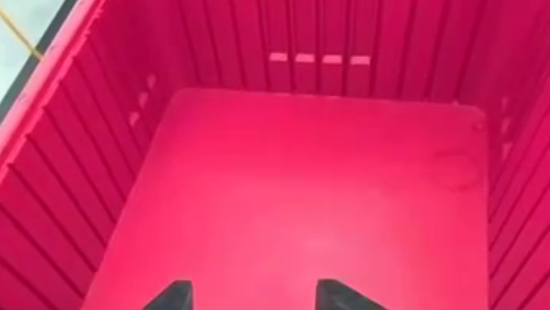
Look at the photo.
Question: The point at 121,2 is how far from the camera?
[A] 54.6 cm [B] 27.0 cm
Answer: A

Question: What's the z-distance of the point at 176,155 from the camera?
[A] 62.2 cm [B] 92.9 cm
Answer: A

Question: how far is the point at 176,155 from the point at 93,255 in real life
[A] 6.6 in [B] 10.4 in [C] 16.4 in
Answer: A

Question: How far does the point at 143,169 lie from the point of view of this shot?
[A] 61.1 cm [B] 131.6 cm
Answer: A

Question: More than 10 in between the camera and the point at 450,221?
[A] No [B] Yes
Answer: B

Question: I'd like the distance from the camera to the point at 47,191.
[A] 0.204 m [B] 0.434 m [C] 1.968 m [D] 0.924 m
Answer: B

